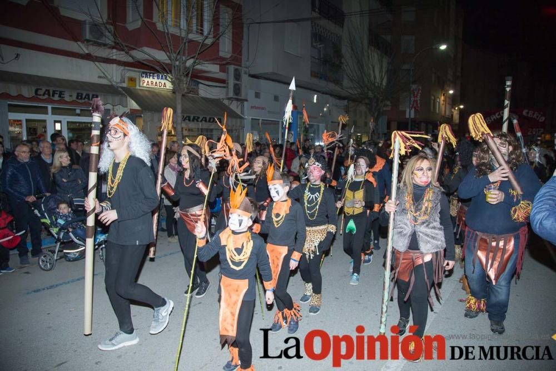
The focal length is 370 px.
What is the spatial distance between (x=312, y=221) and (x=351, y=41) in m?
23.4

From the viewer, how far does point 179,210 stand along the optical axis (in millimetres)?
4953

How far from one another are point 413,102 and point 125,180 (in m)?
25.9

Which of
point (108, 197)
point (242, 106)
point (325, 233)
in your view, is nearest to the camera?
point (108, 197)

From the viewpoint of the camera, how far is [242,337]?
3221mm

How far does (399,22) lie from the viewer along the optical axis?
37.5m

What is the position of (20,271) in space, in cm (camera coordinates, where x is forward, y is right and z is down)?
(593, -407, 136)

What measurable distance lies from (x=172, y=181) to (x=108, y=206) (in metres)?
3.88

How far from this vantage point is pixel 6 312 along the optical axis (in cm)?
453

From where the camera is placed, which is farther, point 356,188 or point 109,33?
point 109,33

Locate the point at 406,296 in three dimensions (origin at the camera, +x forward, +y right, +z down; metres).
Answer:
(3.77, 1.29, 1.11)

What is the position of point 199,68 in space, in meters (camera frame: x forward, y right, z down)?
(16.11, -3.38, -5.02)

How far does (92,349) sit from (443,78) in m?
47.2

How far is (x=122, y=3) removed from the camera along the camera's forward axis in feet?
45.7

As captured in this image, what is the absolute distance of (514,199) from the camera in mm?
3896

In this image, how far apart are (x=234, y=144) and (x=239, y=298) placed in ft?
14.6

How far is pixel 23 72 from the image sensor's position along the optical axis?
38.3 ft

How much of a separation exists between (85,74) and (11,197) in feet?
27.5

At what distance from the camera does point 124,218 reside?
3604mm

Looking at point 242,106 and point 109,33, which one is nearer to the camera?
point 109,33

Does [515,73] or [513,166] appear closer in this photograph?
[513,166]

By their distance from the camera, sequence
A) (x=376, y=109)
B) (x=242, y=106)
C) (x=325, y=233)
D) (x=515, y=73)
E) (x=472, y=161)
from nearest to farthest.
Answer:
1. (x=325, y=233)
2. (x=472, y=161)
3. (x=242, y=106)
4. (x=376, y=109)
5. (x=515, y=73)

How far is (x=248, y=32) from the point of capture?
1917cm
